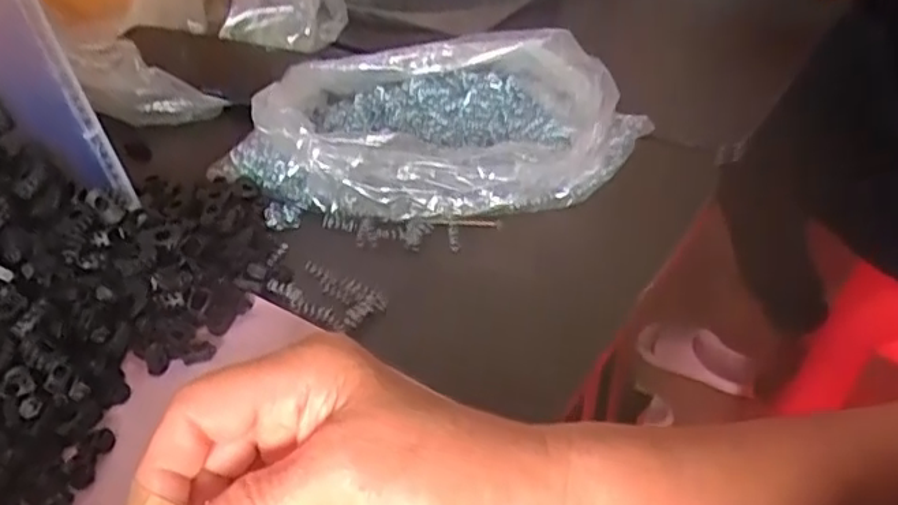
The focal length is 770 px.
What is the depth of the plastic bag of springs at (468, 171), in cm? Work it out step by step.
Edges: (216, 162), (650, 131)
True span ≈ 26.4 cm
Span in the image = √((650 − 216)² + (162 − 131)²) = 435 px
Distance = focal length × true span ÷ span in the image = 770 × 26.4 ÷ 435 = 46.7 cm
